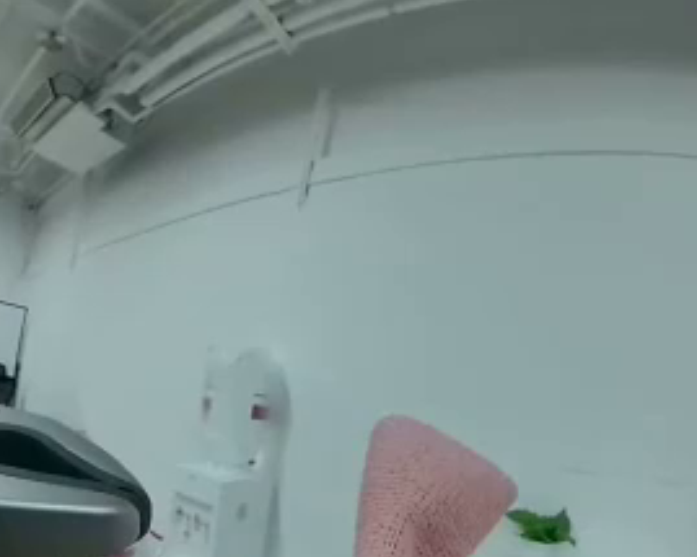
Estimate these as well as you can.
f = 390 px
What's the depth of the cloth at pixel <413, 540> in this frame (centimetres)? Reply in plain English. The cloth at pixel <413, 540> is at a depth of 9.2 centimetres.
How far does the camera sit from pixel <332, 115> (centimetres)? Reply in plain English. In camera coordinates, pixel <332, 115> has a depth of 219.9 centimetres.
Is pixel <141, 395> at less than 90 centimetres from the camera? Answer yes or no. no
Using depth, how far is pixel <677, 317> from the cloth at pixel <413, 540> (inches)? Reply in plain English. From pixel <677, 317> to the cloth at pixel <413, 540> it is 54.6 inches.
